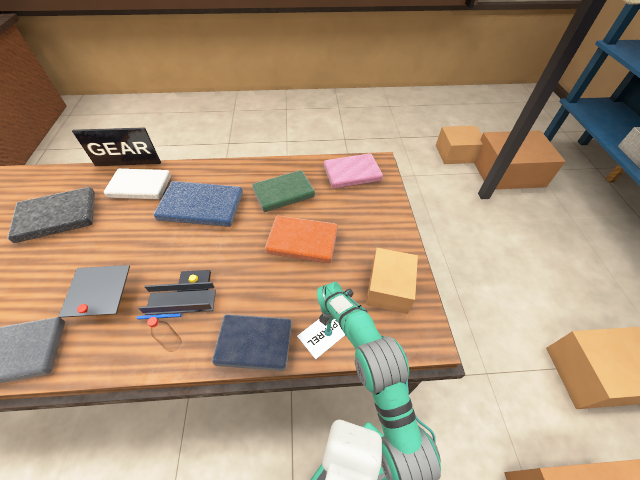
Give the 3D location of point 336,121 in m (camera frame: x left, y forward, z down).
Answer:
(-0.182, 3.657, -1.310)

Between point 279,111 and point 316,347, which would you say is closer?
point 316,347

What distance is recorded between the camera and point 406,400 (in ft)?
2.287

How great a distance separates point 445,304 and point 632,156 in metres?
1.878

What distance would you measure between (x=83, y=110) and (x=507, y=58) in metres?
4.960

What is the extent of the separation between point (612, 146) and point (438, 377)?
2.643 metres

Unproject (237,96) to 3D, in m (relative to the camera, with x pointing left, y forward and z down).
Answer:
(0.985, 3.950, -1.713)

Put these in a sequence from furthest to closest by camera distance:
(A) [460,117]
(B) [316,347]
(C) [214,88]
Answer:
1. (C) [214,88]
2. (A) [460,117]
3. (B) [316,347]

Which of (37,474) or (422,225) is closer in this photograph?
(37,474)

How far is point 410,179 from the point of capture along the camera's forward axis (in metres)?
3.095

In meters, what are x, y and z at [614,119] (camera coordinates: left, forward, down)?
(-2.569, 2.886, -1.051)

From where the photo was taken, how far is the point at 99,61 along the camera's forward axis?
11.989 ft

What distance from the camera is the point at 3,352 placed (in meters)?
1.237

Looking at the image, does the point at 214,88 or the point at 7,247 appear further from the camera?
the point at 214,88

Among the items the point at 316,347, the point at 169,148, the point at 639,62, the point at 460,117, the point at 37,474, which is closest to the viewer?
the point at 316,347

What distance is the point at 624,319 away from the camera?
2260 millimetres

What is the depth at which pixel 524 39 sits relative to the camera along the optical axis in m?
3.788

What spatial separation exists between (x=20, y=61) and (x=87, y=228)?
2803mm

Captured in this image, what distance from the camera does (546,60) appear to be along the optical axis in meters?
3.999

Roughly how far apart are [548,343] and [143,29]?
457.0 cm

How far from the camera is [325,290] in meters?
1.078

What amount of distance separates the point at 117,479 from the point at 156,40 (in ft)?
12.760

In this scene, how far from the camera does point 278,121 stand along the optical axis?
3.644m
